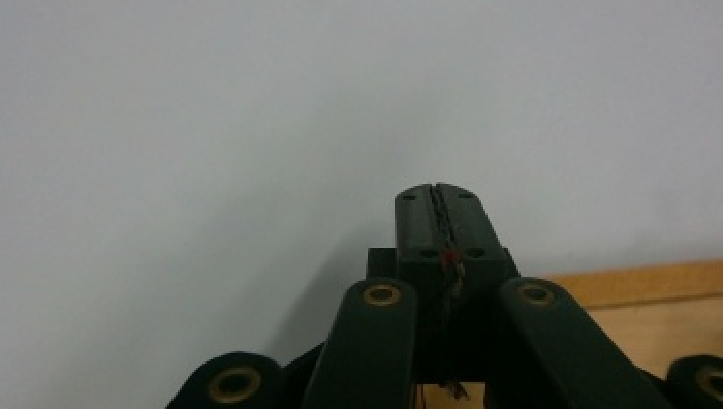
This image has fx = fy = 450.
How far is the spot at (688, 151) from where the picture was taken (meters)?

0.143 m.

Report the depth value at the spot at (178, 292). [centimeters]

13.5 cm.

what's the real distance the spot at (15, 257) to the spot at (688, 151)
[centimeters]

21.9 cm.

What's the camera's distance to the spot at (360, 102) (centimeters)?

16.2 cm.

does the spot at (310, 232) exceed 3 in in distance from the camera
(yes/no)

Yes.

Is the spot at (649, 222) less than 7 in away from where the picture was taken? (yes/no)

Yes.

